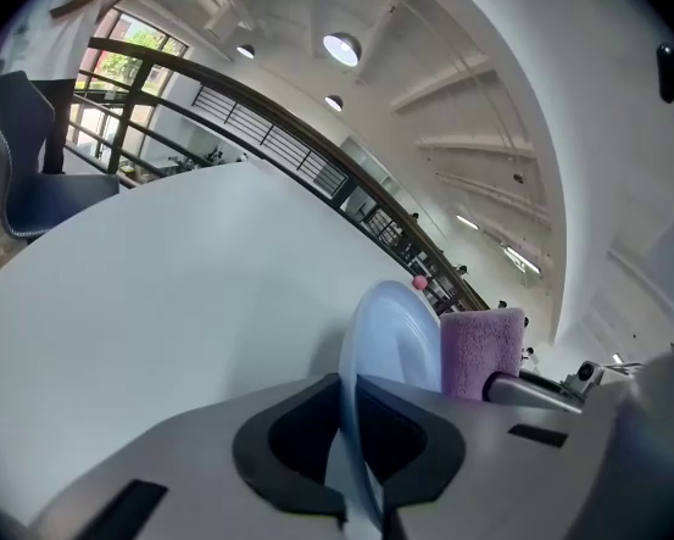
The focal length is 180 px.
Query: Estimate the distance from the camera to pixel [304, 115]. Report lengths in cm. Tell me briefly.
Result: 486.9 cm.
Query: Estimate the distance from the camera to pixel [232, 229]. Report lengths in cm. Tell me briefly.
Result: 25.7 cm.
Query: Estimate the distance from the camera to pixel [299, 228]. Report lengths in cm. Tell me briefly.
Result: 42.8 cm.
Query: Estimate the distance from the camera to pixel [343, 113]. Report lengths in cm. Tell me briefly.
Result: 477.5 cm.
